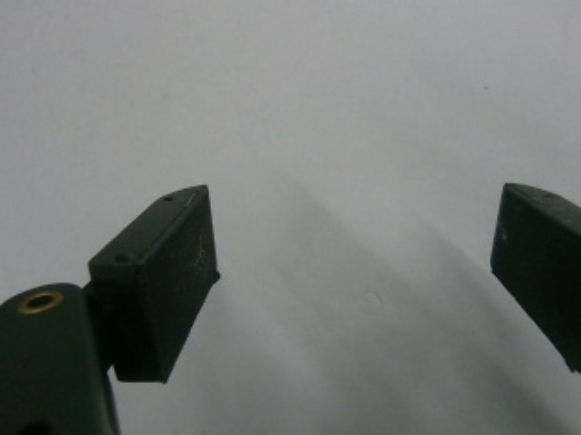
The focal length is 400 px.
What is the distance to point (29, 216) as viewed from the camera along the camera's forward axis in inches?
6.40

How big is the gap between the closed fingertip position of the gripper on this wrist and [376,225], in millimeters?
20

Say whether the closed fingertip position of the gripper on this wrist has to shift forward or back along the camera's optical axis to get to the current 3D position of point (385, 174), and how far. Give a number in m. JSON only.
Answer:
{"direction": "forward", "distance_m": 0.024}

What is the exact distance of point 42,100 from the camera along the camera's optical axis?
0.191 metres

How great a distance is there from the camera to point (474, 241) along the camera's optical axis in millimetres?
118

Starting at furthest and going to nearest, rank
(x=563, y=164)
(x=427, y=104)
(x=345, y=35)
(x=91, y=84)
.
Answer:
(x=91, y=84)
(x=345, y=35)
(x=427, y=104)
(x=563, y=164)

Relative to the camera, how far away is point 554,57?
0.139m

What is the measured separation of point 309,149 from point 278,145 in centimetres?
1.2

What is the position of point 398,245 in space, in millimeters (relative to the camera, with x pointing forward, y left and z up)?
(124, -35, -9)

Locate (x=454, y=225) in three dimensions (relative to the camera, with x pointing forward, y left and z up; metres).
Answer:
(0.122, -0.053, -0.003)

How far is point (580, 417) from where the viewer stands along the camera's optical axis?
0.094 m

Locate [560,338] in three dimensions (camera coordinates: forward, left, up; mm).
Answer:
(74, -54, -24)

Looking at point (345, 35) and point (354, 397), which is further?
point (345, 35)

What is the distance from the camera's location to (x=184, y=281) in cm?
8.5

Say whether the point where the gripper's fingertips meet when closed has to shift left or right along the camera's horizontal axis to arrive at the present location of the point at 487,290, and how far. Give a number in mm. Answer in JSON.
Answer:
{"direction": "right", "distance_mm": 39}

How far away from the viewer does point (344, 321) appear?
0.118 m

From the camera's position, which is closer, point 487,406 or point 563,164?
point 487,406

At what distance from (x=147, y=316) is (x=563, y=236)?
0.078m

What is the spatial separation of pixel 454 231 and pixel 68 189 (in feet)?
0.482

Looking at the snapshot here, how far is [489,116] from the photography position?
135mm

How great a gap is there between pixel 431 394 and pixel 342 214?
60 mm

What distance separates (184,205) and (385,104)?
93 mm

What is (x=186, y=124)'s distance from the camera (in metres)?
0.165

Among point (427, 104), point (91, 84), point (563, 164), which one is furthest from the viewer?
point (91, 84)

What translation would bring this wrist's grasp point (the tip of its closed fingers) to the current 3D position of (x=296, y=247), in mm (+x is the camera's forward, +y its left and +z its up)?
(20, 17, -3)

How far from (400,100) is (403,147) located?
0.070ft

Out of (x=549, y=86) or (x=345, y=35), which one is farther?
(x=345, y=35)
